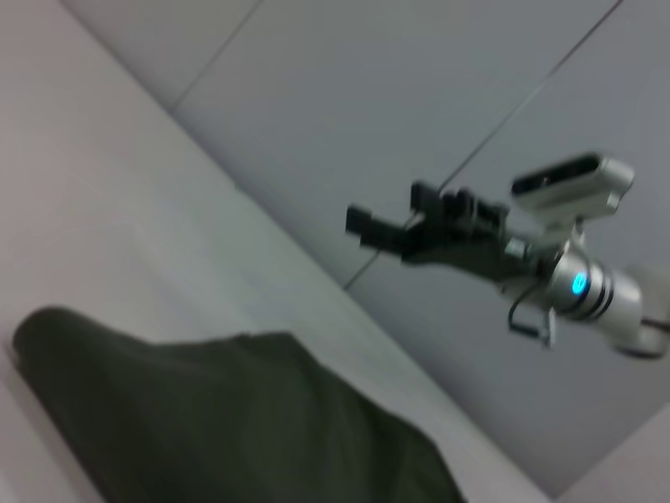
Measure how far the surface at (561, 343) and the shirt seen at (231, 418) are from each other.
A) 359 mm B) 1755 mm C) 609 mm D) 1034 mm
C
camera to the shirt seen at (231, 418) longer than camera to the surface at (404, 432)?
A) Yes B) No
B
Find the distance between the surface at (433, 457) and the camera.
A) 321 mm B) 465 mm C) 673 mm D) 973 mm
B
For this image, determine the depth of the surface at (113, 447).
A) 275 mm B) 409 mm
A
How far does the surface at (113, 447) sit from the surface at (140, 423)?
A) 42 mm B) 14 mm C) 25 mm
B
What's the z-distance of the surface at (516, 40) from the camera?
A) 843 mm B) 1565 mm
A
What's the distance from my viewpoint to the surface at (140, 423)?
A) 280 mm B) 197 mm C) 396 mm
A
